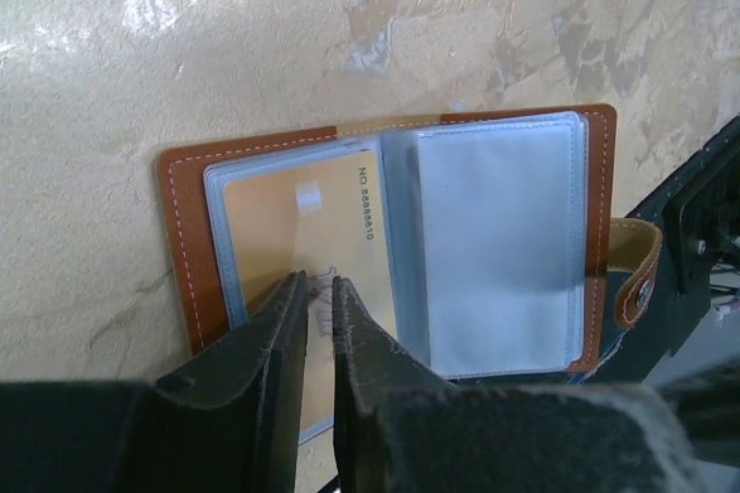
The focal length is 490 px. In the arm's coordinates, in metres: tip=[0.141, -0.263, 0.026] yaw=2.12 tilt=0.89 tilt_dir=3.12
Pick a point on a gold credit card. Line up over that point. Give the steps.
Gold credit card: pixel (312, 208)
Spot straight below the gripper: (317, 286)
Gap right in the picture ≈ 0.003 m
Gap up in the picture ≈ 0.023 m
Picture right, in the arm's axes = (cos(yaw), sin(yaw)) = (cos(2.12), sin(2.12)) = (-0.522, 0.853)
Picture up, in the arm's axes = (-sin(yaw), cos(yaw)) = (-0.853, -0.522)
Move = gap right × picture right + gap up × picture up = 0.003 × (-0.522, 0.853) + 0.023 × (-0.853, -0.522) = (-0.021, -0.009) m
New position = tip + move = (0.141, -0.263) + (-0.021, -0.009) = (0.120, -0.272) m
Distance to move = √((-0.021)² + (-0.009)²) = 0.023 m
Lined up already (within 0.02 m)? 0.023 ≥ 0.02, so no
